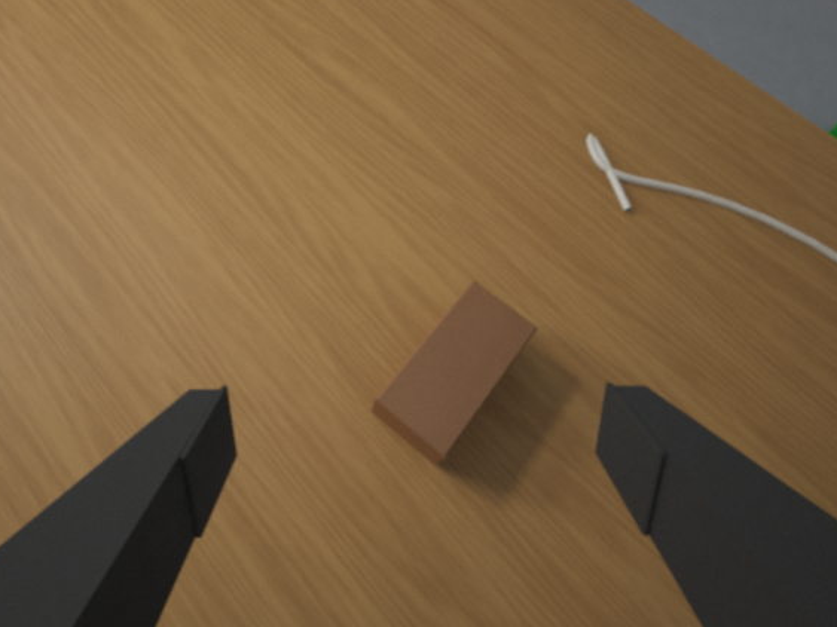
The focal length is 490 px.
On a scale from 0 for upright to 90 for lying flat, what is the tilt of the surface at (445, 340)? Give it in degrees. 90
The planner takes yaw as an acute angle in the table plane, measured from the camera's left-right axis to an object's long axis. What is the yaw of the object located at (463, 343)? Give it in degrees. 53
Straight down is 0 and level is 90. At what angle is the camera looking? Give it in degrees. 23
